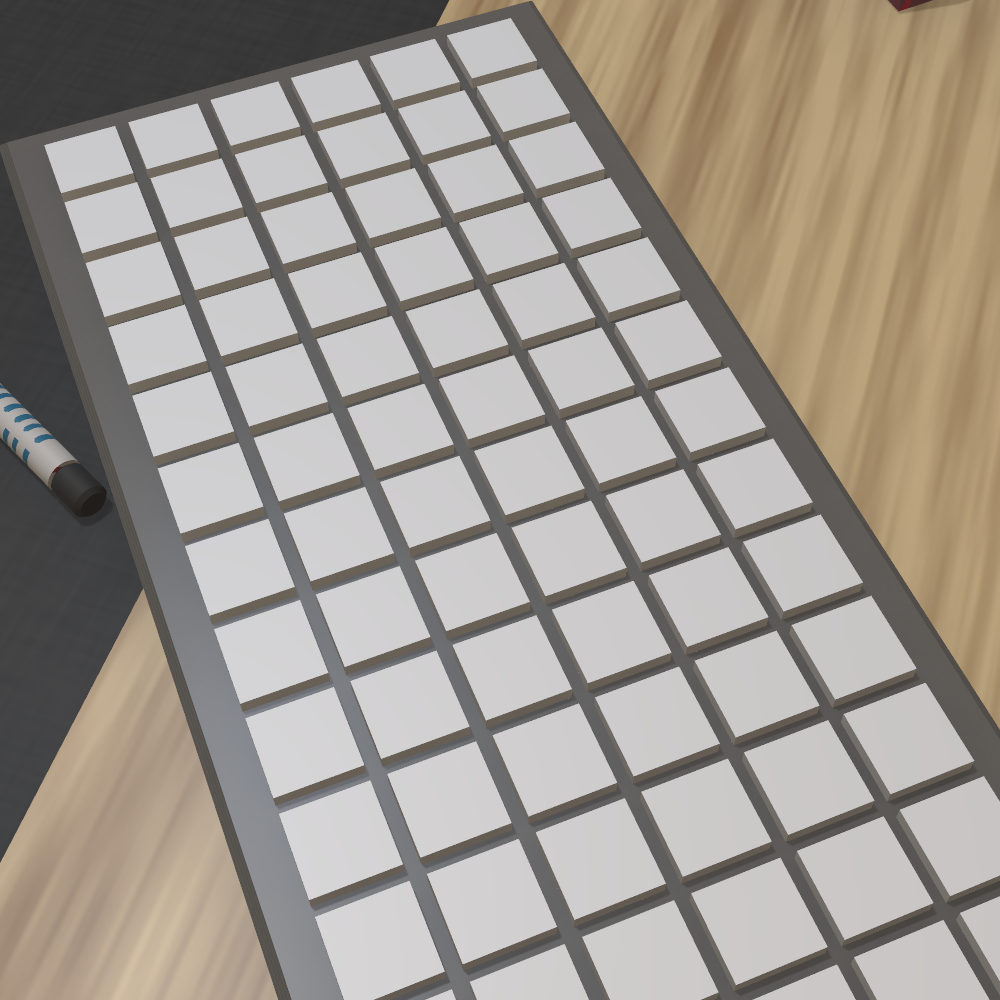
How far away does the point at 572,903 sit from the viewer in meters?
0.262

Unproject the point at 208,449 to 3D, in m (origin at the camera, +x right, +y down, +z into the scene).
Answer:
(-0.056, -0.010, 0.318)

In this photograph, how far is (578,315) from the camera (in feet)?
1.090

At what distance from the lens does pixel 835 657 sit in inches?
11.29

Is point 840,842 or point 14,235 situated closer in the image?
point 840,842

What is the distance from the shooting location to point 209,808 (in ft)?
0.952

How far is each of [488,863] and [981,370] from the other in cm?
15.6

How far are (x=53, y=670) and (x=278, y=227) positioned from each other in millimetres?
104

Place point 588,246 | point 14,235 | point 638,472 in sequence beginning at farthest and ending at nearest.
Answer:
point 14,235, point 588,246, point 638,472

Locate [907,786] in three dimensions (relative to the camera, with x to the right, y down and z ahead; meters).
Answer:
(0.068, 0.048, 0.273)

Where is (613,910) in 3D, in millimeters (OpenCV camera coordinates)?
(18, 66, 264)

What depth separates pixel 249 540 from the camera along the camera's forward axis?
0.302m

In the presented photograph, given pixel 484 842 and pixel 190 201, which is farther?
pixel 190 201

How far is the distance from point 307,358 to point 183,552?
4.8 cm

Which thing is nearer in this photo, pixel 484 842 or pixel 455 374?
pixel 484 842

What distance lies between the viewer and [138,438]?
0.319 meters

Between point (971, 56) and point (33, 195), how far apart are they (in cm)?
22.5

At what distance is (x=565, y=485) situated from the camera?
12.14 inches

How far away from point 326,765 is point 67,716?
0.058 meters

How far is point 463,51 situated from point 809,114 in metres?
0.083

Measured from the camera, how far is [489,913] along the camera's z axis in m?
0.261

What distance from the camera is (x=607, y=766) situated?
0.275 meters

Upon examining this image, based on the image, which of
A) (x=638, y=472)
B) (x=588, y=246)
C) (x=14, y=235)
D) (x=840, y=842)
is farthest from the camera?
(x=14, y=235)
